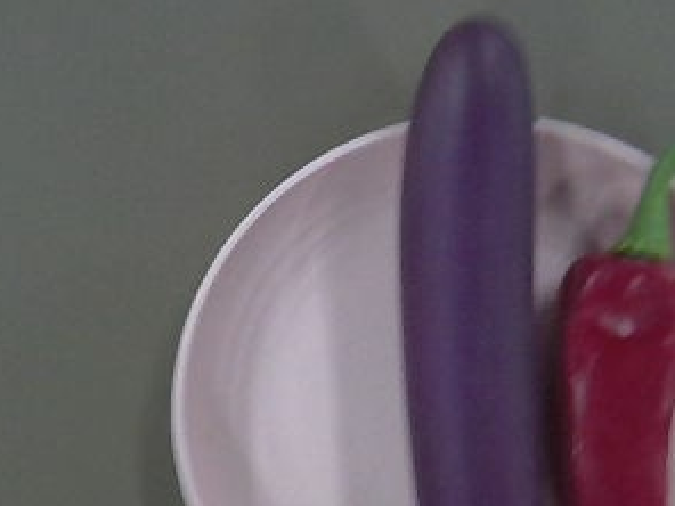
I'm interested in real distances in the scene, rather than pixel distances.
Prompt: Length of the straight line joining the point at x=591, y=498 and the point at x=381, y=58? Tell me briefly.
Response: ~16.5 cm

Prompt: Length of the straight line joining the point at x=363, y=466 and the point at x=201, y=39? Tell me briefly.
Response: Around 16.0 cm, point to point.

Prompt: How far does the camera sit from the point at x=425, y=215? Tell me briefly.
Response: 33.2 cm, roughly.

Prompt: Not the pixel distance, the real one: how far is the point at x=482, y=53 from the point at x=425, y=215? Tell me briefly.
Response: Approximately 5.2 cm.

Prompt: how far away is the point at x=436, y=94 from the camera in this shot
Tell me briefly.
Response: Close to 33.7 cm.

